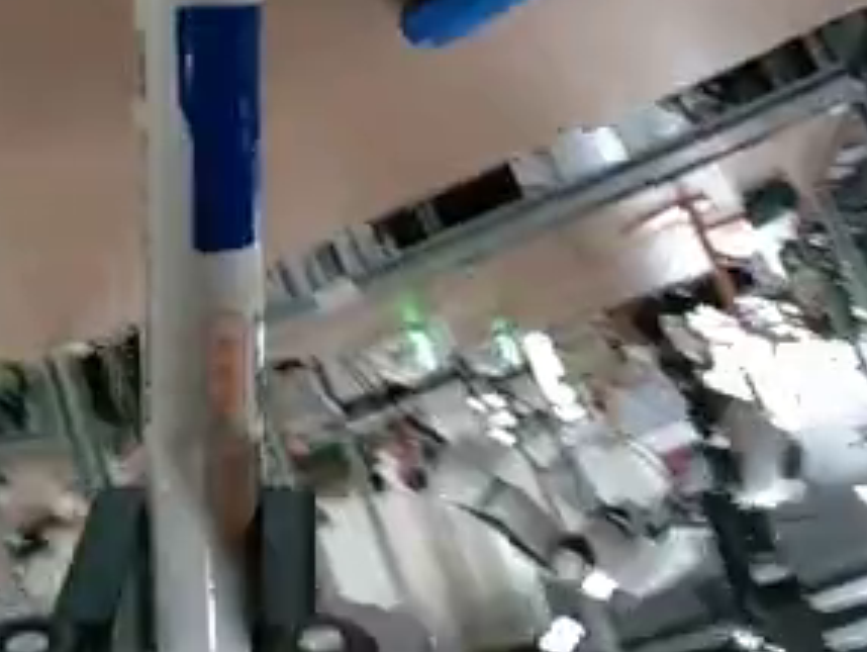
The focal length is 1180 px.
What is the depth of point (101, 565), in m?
0.128
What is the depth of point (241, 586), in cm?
14.0
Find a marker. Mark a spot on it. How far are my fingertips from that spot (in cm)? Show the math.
Where the fingertips would meet: at (209, 550), depth ≈ 15.6 cm
Marker: at (198, 304), depth ≈ 13.2 cm
Ahead = object depth - fingertip depth = 13.2 - 15.6 = -2.4 cm
Right of the fingertips ≈ 0.0 cm
Down from the fingertips ≈ -3.5 cm
Distance = √(ahead² + right² + down²) = √((-2.4)² + 0.0² + (-3.5)²) = 4.2 cm
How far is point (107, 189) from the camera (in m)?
0.997
